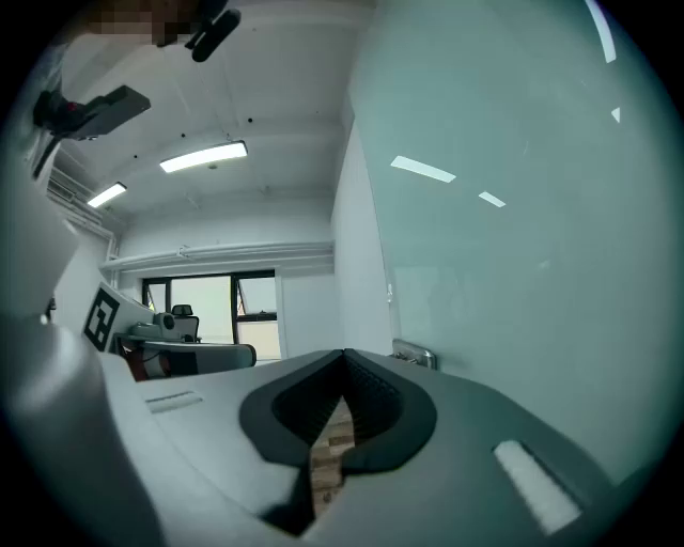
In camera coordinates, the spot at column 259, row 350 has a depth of 2.4 m.
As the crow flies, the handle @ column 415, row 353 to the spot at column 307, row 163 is 2.6 m.
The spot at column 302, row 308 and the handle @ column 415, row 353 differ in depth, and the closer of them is the handle @ column 415, row 353.
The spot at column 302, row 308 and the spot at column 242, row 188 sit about 2.3 m from each other.
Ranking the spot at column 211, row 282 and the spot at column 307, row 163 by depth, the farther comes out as the spot at column 211, row 282.
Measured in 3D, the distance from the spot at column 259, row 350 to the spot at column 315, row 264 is 1.8 m.
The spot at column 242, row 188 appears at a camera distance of 2.3 m.
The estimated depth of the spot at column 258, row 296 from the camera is 2.6 m.
